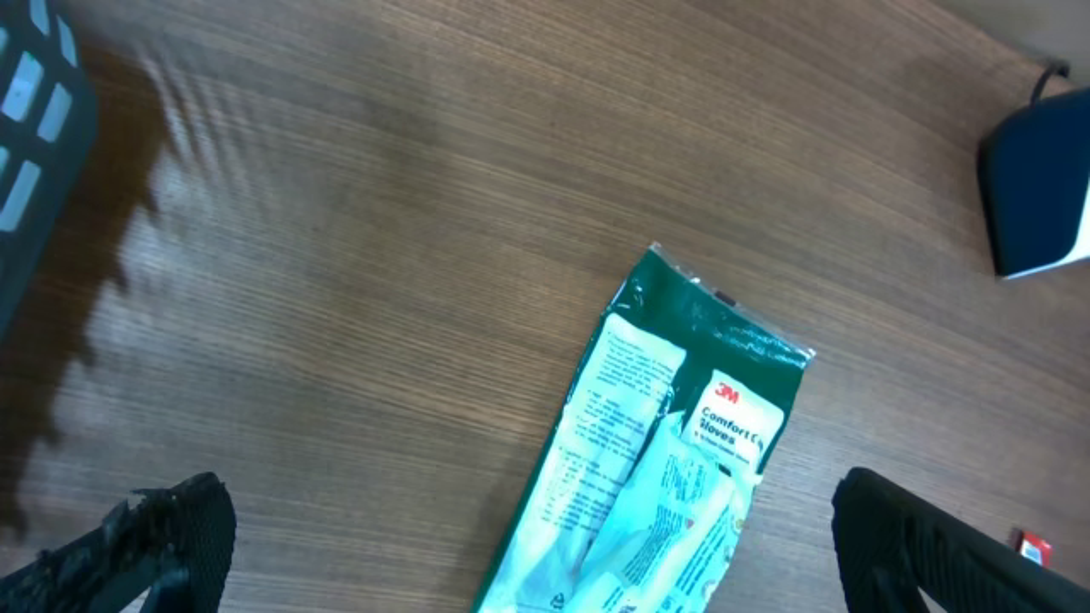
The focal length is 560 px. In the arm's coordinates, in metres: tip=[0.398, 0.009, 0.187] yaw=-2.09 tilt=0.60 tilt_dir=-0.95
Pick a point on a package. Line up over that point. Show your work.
Package: at (619, 544)
Going straight down, the gripper lands at: (438, 401)
Error right in the image ≈ 0.093 m
Error up in the image ≈ -0.071 m
Image right, in the arm's axes = (cos(yaw), sin(yaw)) = (cos(-2.09), sin(-2.09)) = (-0.496, -0.868)
Image up, in the arm's axes = (-sin(yaw), cos(yaw)) = (0.868, -0.496)
Move = error right × image right + error up × image up = 0.093 × (-0.496, -0.868) + (-0.071) × (0.868, -0.496) = (-0.108, -0.046) m
New position = tip + move = (0.398, 0.009) + (-0.108, -0.046) = (0.290, -0.037) m
Length of the move = √((-0.108)² + (-0.046)²) = 0.117 m
Lined up before moving (within 0.02 m)? 0.117 ≥ 0.02, so no
